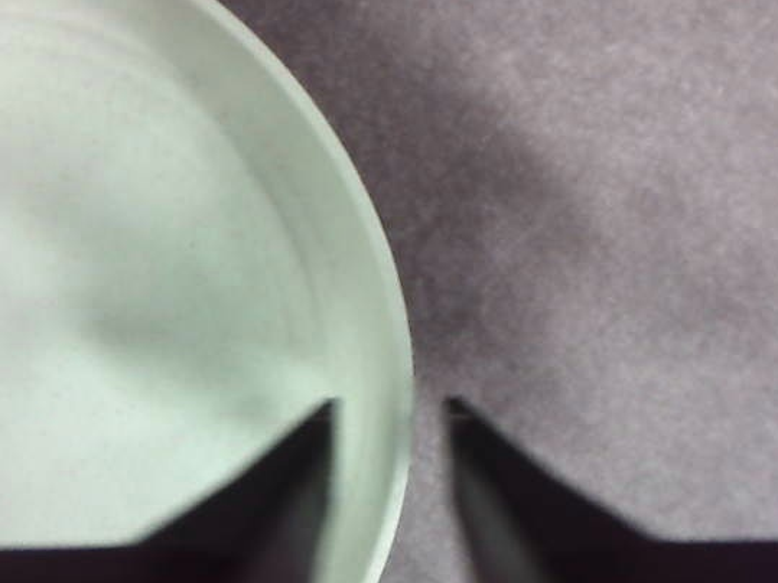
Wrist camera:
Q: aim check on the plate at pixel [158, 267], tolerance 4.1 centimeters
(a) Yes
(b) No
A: (b) No
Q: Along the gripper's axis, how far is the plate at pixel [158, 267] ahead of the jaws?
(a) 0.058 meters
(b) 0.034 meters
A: (b) 0.034 meters
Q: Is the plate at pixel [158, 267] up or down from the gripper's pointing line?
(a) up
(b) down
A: (a) up
